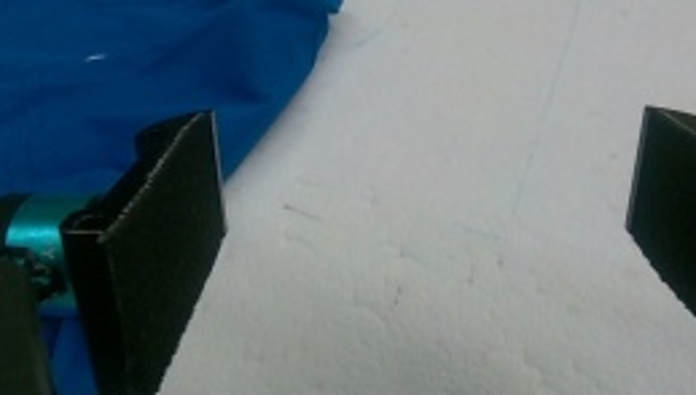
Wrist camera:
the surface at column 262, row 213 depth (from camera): 0.181 metres
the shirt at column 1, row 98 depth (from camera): 0.218 metres
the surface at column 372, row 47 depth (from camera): 0.227 metres
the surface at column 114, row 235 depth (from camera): 0.070 metres
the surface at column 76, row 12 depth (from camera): 0.250 metres
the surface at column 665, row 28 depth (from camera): 0.220 metres
